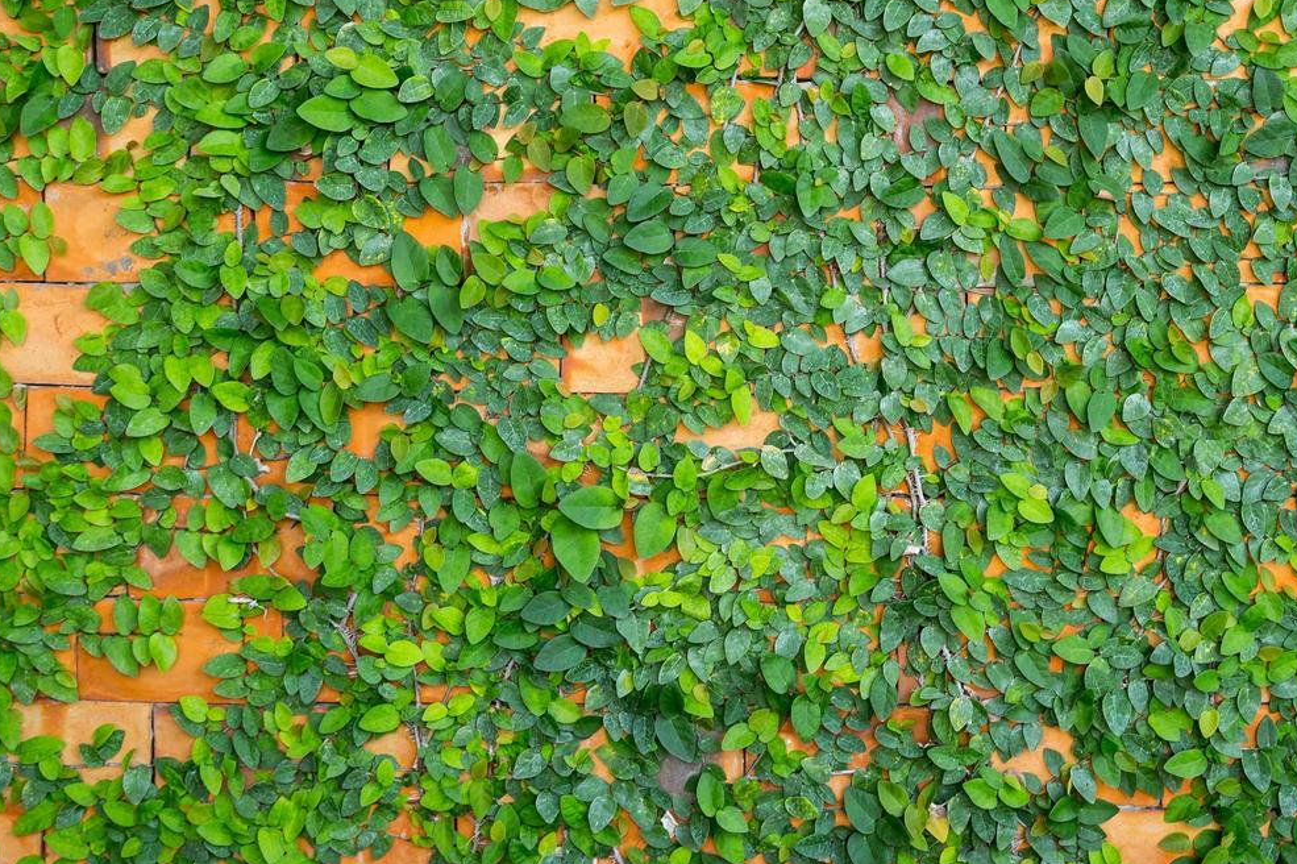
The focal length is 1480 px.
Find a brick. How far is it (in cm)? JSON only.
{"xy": [156, 680], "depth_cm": 102.6}
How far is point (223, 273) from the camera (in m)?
0.99
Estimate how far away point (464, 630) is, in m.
1.01
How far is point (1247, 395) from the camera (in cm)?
103.0
